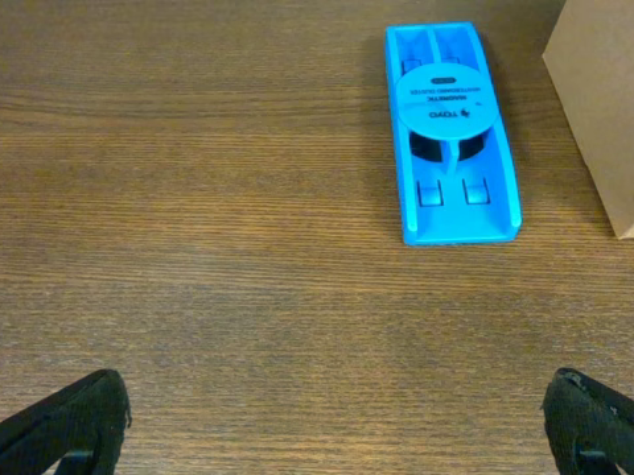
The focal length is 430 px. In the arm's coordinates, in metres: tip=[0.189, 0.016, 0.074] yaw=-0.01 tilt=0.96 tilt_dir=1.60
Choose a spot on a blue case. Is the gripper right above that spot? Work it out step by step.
Blue case: pixel (460, 198)
Where the gripper would land: (349, 426)
Offset right in the image ≈ 0.054 m
Offset up in the image ≈ 0.101 m
Image right, in the arm's axes = (cos(yaw), sin(yaw)) = (cos(-0.01), sin(-0.01)) = (1.000, -0.010)
Image up, in the arm's axes = (-sin(yaw), cos(yaw)) = (0.010, 1.000)
Move = offset right · image right + offset up · image up = 0.054 · (1.000, -0.010) + 0.101 · (0.010, 1.000) = (0.055, 0.100) m
Goal = tip + move = (0.189, 0.016) + (0.055, 0.100) = (0.244, 0.116) m
Length of the move = √(0.055² + 0.100²) = 0.114 m
Lined up (within 0.02 m)? 0.114 ≥ 0.02, so no
